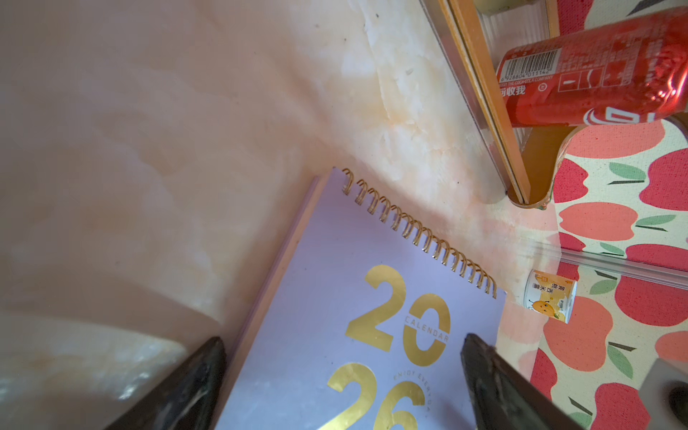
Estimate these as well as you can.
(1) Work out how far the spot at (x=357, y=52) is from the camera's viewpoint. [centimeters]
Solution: Approximately 12.2 cm.
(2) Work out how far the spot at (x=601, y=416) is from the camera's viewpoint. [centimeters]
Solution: Approximately 58.6 cm.
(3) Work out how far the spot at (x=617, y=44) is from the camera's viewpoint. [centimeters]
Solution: Approximately 15.7 cm.
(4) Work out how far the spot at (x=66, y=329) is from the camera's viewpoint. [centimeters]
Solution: Approximately 6.8 cm.
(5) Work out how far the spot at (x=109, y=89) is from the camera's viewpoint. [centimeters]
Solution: Approximately 6.7 cm.
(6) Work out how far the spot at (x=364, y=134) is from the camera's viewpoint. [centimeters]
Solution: Approximately 13.2 cm.
